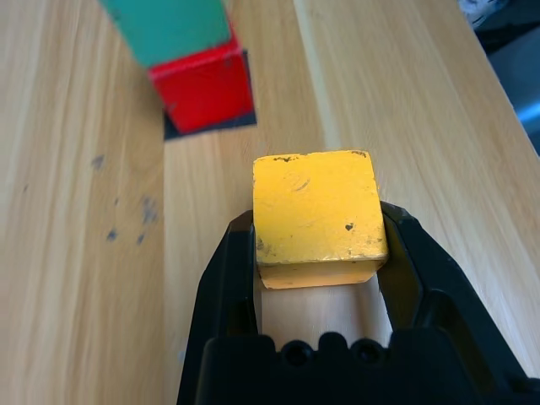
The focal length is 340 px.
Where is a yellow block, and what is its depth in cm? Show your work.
Position in the image: (317, 217)
Endpoints: (253, 224), (382, 214)
Size in the image = sqrt((382 - 253)^2 + (224 - 214)^2) = 129 px
Real size: about 4.1 cm
Distance from the camera = focal length * real size / size in the image = 340 * 4.1 / 129 = 10.8 cm
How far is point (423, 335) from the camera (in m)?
0.06
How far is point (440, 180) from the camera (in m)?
0.16
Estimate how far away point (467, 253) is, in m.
0.14
